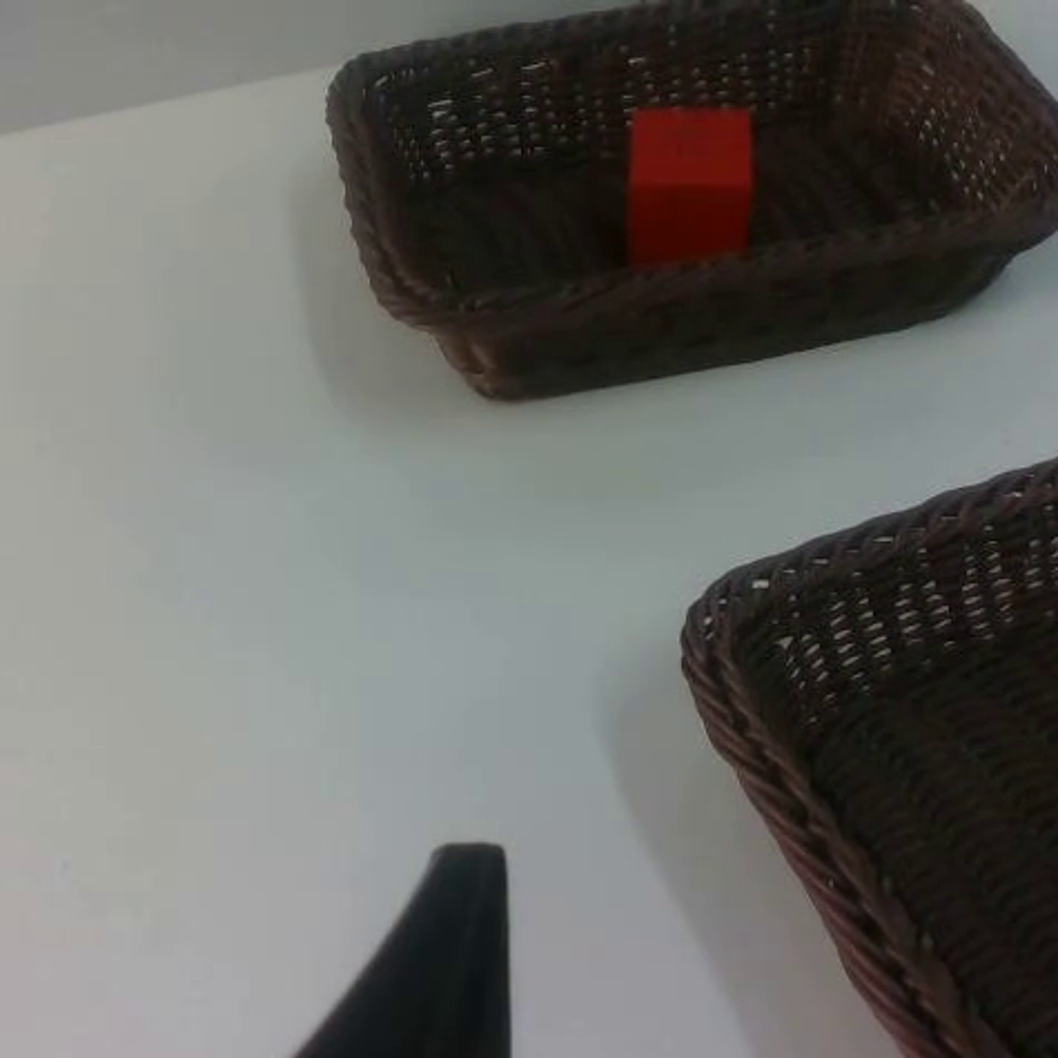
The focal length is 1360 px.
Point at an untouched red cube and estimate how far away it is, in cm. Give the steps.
Position in the image: (691, 157)
Endpoints: (629, 187), (751, 187)
Apparent size = 751 − 629 = 122 px
True size ≈ 4.8 cm
Depth = focal length × true size / apparent size = 1360 × 4.8 / 122 = 53.5 cm
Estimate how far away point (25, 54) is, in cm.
68.7
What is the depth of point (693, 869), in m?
0.428
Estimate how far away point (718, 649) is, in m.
0.403
